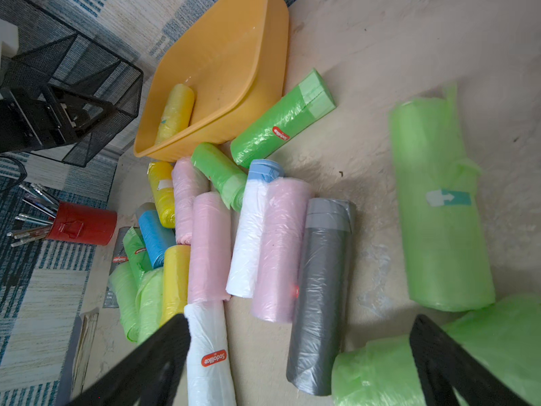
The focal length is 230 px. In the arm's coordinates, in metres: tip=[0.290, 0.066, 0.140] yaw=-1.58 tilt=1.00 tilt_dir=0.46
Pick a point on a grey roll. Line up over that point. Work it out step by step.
Grey roll: pixel (315, 336)
Spot straight below the gripper: (388, 317)
Error right in the picture: about -0.050 m
Error up in the picture: about -0.013 m
Picture right, in the arm's axes = (cos(yaw), sin(yaw)) = (cos(-1.58), sin(-1.58)) = (-0.009, -1.000)
Picture up, in the arm's axes = (-sin(yaw), cos(yaw)) = (1.000, -0.009)
Move = error right * picture right + error up * picture up = -0.050 * (-0.009, -1.000) + (-0.013) * (1.000, -0.009) = (-0.013, 0.050) m
New position = tip + move = (0.290, 0.066) + (-0.013, 0.050) = (0.277, 0.116) m
Length of the move = sqrt((-0.013)^2 + 0.050^2) = 0.052 m
Lined up to begin with (within 0.02 m)? 0.052 >= 0.02, so no
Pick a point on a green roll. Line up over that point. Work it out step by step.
Green roll: pixel (307, 103)
Spot straight below the gripper: (388, 317)
Error right in the picture: about -0.050 m
Error up in the picture: about 0.208 m
Picture right, in the arm's axes = (cos(yaw), sin(yaw)) = (cos(-1.58), sin(-1.58)) = (-0.009, -1.000)
Picture up, in the arm's axes = (-sin(yaw), cos(yaw)) = (1.000, -0.009)
Move = error right * picture right + error up * picture up = -0.050 * (-0.009, -1.000) + 0.208 * (1.000, -0.009) = (0.208, 0.048) m
New position = tip + move = (0.290, 0.066) + (0.208, 0.048) = (0.498, 0.114) m
Length of the move = sqrt(0.208^2 + 0.048^2) = 0.213 m
Lined up to begin with (within 0.02 m)? 0.213 >= 0.02, so no
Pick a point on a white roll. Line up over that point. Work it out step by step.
White roll: pixel (210, 384)
Spot straight below the gripper: (388, 317)
Error right in the picture: about -0.185 m
Error up in the picture: about -0.066 m
Picture right, in the arm's axes = (cos(yaw), sin(yaw)) = (cos(-1.58), sin(-1.58)) = (-0.009, -1.000)
Picture up, in the arm's axes = (-sin(yaw), cos(yaw)) = (1.000, -0.009)
Move = error right * picture right + error up * picture up = -0.185 * (-0.009, -1.000) + (-0.066) * (1.000, -0.009) = (-0.064, 0.186) m
New position = tip + move = (0.290, 0.066) + (-0.064, 0.186) = (0.226, 0.252) m
Length of the move = sqrt((-0.064)^2 + 0.186^2) = 0.197 m
Lined up to begin with (within 0.02 m)? 0.197 >= 0.02, so no
